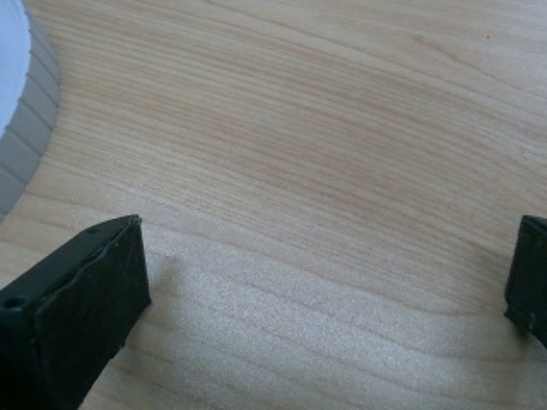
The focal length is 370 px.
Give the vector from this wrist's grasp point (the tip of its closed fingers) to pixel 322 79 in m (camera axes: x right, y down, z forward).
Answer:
(0.002, -0.052, 0.016)

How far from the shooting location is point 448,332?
8.8 cm

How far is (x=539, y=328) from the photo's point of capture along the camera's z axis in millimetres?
73

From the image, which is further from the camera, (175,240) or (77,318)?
(175,240)

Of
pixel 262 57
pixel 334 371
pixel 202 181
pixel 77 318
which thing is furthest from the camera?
pixel 262 57

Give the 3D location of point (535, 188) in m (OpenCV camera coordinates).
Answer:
(0.077, -0.005, 0.104)

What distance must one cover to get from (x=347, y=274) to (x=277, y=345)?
25mm

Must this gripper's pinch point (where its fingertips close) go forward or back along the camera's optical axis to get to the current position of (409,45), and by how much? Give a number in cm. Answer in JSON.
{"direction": "forward", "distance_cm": 2.1}

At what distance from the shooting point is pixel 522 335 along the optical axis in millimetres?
87

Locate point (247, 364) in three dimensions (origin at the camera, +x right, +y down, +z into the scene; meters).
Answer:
(-0.006, 0.038, 0.088)

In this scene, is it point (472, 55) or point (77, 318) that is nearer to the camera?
point (77, 318)

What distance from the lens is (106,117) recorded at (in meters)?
0.124

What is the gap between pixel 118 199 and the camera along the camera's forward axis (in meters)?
0.110

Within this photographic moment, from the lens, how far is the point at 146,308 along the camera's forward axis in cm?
9.5

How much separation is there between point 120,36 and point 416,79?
110 mm

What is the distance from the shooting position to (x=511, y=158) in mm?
110

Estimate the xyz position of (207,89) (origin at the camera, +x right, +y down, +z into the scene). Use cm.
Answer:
(-2.2, -3.9, 12.8)

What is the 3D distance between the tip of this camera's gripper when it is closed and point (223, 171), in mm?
35

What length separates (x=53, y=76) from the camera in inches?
5.06

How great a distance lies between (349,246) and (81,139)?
0.090 m

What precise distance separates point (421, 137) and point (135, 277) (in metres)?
0.091

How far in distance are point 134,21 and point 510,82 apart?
0.140 metres

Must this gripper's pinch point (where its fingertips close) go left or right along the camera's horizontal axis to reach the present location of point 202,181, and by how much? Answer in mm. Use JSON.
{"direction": "left", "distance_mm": 36}

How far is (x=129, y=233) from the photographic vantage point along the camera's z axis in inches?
3.12

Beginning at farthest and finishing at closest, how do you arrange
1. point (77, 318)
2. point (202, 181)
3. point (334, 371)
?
point (202, 181) → point (334, 371) → point (77, 318)

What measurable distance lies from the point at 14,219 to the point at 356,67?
117mm

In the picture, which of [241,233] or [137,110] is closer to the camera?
[241,233]
